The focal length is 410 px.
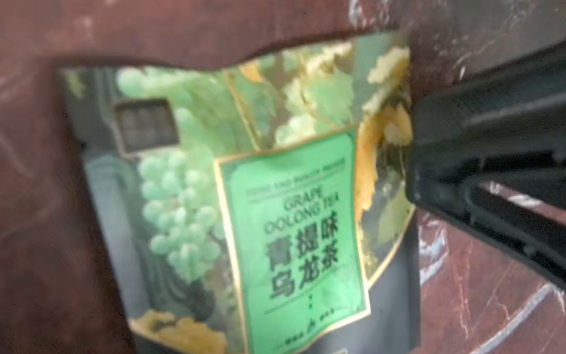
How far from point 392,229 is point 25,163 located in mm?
85

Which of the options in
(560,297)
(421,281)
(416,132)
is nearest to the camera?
(416,132)

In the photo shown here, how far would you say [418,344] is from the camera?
12.5cm

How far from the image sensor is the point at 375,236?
0.355 ft

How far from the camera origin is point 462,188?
8.6 centimetres

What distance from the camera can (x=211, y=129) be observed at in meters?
0.083

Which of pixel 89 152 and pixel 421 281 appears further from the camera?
pixel 421 281

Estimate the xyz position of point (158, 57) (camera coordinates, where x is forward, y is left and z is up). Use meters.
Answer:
(0.083, 0.023, 0.021)

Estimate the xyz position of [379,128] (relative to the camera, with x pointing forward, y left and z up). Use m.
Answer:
(0.104, -0.025, 0.012)

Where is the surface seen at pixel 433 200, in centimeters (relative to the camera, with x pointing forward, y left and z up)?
(9.3, -3.6, -0.5)

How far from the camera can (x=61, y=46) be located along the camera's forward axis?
7.6cm

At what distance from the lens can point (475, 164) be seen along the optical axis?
84mm

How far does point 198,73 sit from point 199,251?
3.3 centimetres

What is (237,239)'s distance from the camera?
8.7 centimetres

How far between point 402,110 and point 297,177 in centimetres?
3.7

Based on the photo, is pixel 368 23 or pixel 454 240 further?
pixel 454 240

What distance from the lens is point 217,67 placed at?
88mm

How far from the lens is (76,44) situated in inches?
3.03

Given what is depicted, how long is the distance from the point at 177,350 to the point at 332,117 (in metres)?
0.059

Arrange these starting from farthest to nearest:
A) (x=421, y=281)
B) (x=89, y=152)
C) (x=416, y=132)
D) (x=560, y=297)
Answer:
(x=560, y=297) > (x=421, y=281) > (x=416, y=132) > (x=89, y=152)

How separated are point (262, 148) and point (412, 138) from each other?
4.1 centimetres

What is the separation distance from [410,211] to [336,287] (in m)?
0.031

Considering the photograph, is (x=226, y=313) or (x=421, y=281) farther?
(x=421, y=281)
